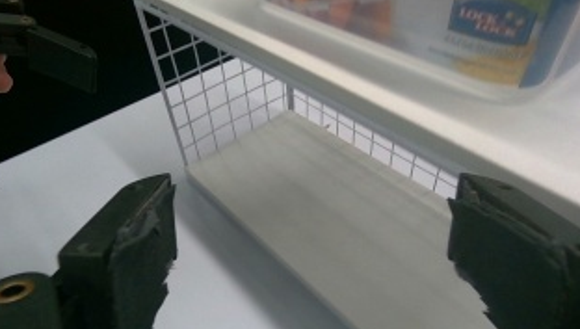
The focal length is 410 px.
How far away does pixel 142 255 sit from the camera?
0.075 m

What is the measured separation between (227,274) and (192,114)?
0.256 metres

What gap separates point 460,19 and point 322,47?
2.87 inches

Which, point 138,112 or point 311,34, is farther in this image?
point 138,112

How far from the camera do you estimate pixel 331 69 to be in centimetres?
19.6

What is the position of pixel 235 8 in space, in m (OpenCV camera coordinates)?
(-0.036, -0.101, 0.263)

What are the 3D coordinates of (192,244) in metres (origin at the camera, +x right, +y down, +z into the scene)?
(-0.092, 0.075, 0.375)

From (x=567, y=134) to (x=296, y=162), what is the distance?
0.296 m

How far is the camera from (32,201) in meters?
0.432

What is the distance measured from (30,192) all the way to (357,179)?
0.362 m

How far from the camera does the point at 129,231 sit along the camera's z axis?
0.237 ft

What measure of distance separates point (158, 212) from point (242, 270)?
0.916 feet

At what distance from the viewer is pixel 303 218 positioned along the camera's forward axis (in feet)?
1.220

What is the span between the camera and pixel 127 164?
0.469 meters

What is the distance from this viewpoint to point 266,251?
0.364m

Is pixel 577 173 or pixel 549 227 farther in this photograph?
pixel 577 173

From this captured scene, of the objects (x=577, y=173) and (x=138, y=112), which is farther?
(x=138, y=112)

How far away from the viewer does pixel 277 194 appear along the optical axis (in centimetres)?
39.7

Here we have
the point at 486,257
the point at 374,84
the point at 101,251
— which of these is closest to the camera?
the point at 101,251

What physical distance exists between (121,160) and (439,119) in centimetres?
40.7

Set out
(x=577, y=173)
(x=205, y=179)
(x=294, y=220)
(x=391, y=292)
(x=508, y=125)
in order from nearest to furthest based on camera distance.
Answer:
(x=577, y=173)
(x=508, y=125)
(x=391, y=292)
(x=294, y=220)
(x=205, y=179)

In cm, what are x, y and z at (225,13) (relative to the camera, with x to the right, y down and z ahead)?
(-4.1, -9.5, 25.7)

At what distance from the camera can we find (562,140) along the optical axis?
0.484 ft
